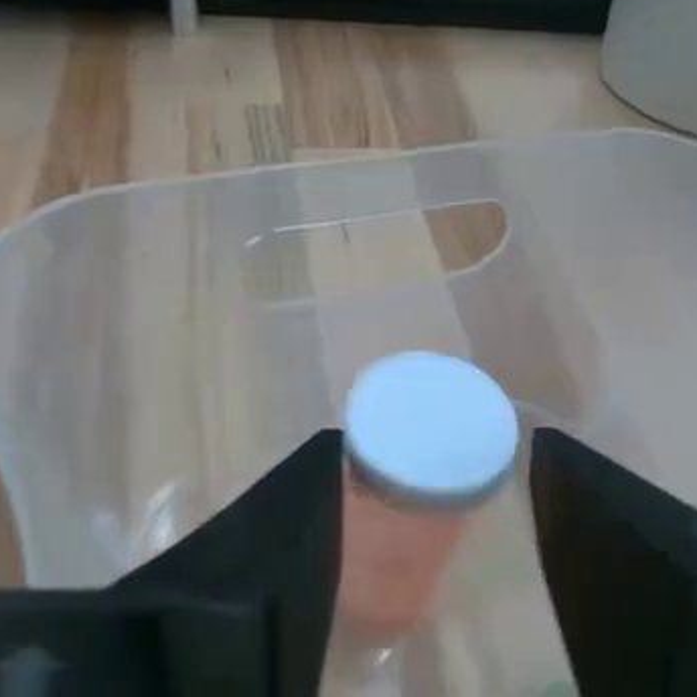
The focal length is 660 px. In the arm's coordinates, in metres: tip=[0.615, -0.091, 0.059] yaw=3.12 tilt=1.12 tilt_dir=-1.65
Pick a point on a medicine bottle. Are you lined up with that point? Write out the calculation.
Medicine bottle: at (418, 499)
Going straight down, the gripper lands at: (418, 448)
Gap right in the image ≈ -0.002 m
Gap up in the image ≈ -0.012 m
Image right, in the arm's axes = (cos(yaw), sin(yaw)) = (cos(3.12), sin(3.12)) = (-1.000, 0.022)
Image up, in the arm's axes = (-sin(yaw), cos(yaw)) = (-0.022, -1.000)
Move = gap right × image right + gap up × image up = -0.002 × (-1.000, 0.022) + (-0.012) × (-0.022, -1.000) = (0.002, 0.012) m
Target = tip + move = (0.615, -0.091) + (0.002, 0.012) = (0.617, -0.079) m
Distance to move = √(0.002² + 0.012²) = 0.012 m
Lined up (within 0.02 m)? 0.012 < 0.02, so yes
